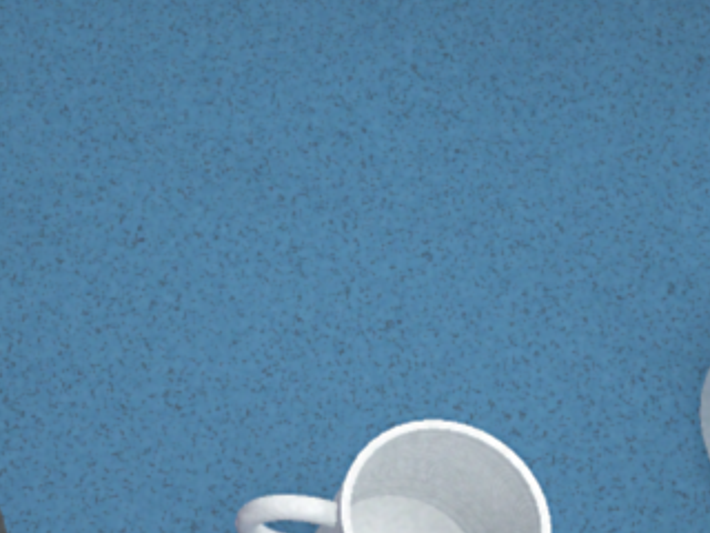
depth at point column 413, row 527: 59.7 cm
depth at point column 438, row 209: 69.0 cm
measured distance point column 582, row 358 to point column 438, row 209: 10.3 cm
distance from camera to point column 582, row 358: 66.2 cm
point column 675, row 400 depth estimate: 66.0 cm
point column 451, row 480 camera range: 57.6 cm
